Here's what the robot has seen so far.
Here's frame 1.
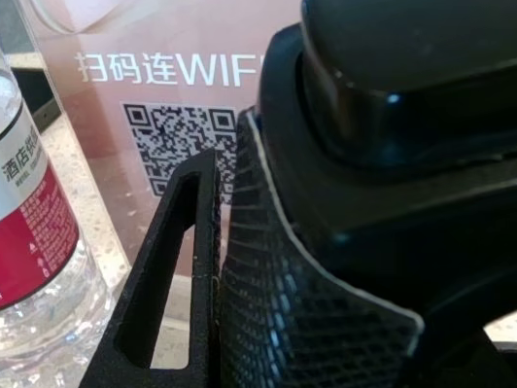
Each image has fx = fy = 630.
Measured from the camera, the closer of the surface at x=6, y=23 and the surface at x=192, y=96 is the surface at x=192, y=96.
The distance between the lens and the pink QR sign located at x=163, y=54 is 8 in.
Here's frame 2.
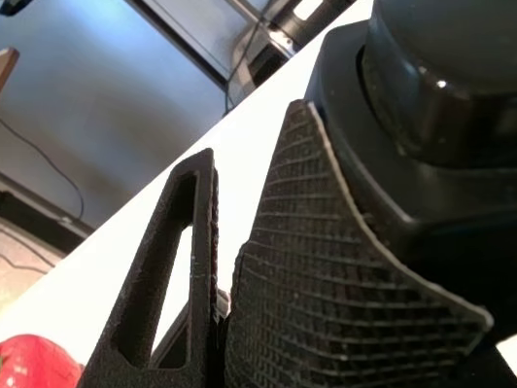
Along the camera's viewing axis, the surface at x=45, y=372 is 16 in out.
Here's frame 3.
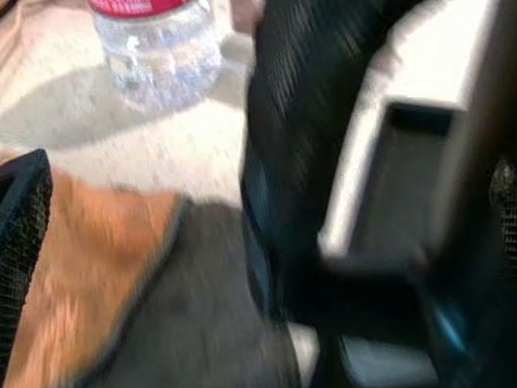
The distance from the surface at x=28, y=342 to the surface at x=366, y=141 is 7 in.
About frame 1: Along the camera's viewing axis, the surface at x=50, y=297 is 9 in out.
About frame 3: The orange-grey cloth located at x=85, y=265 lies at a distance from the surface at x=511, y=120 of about 6 in.
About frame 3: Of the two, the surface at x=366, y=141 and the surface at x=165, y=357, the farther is the surface at x=366, y=141.
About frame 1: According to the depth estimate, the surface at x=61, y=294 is 9 in from the camera.
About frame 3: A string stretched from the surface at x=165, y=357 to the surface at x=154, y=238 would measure 2 in.
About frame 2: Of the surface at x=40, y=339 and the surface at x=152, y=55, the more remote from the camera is the surface at x=152, y=55.
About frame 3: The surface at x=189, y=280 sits 10 in from the camera.
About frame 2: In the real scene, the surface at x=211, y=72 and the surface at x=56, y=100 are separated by 16 in, point to point.
